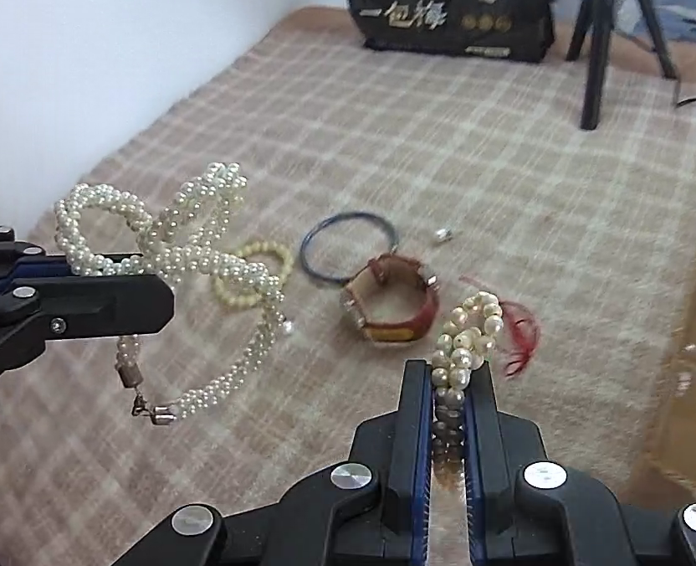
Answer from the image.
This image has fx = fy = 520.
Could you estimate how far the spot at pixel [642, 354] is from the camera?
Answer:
Looks like 242mm.
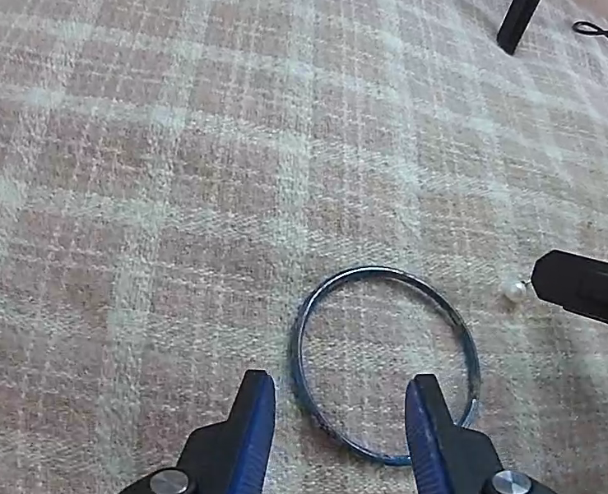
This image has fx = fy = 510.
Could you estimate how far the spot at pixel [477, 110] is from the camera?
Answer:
Looks like 236mm.
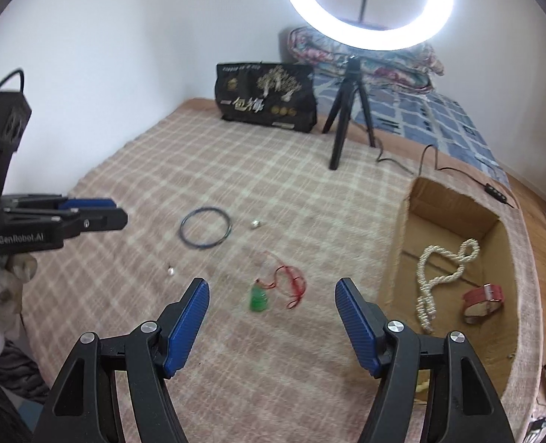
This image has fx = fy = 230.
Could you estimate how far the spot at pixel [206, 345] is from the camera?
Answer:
Looks like 192mm.
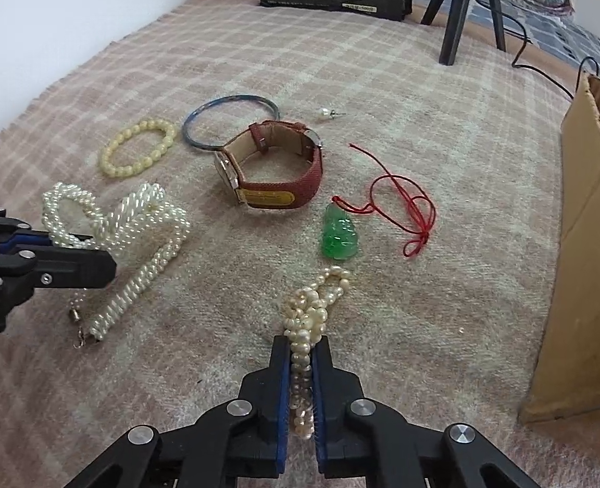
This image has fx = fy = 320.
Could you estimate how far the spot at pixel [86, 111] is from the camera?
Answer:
Looks like 254mm.
